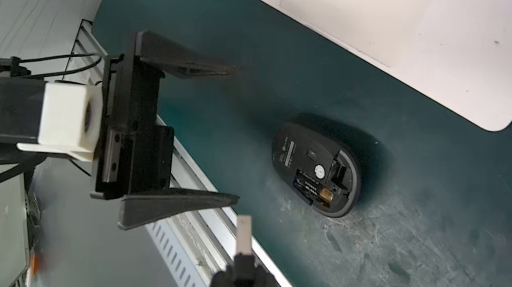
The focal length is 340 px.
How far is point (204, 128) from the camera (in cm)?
41.1
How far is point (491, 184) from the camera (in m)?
0.225
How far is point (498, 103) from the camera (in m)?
0.224
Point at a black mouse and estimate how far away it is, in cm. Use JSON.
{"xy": [314, 162], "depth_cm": 28.6}
